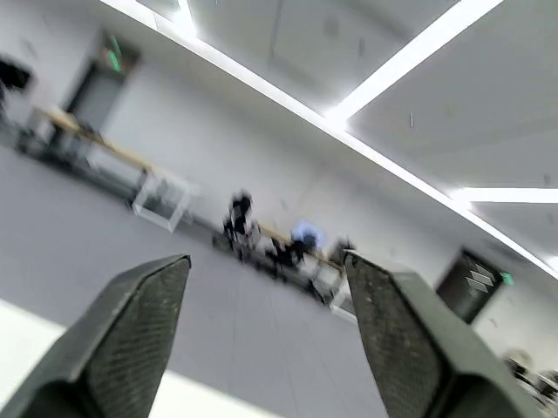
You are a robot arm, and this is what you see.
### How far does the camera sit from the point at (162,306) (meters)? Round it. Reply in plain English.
The point at (162,306) is at a depth of 0.08 m.

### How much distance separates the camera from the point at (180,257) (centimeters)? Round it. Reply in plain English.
Relative to the camera, the point at (180,257) sits at a depth of 9 cm.

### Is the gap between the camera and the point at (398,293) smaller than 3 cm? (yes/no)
No.

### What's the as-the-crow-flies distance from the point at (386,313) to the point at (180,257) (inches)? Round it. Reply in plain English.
Taking depth into account, the point at (386,313) and the point at (180,257) are 3 in apart.

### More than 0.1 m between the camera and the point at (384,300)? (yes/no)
No.

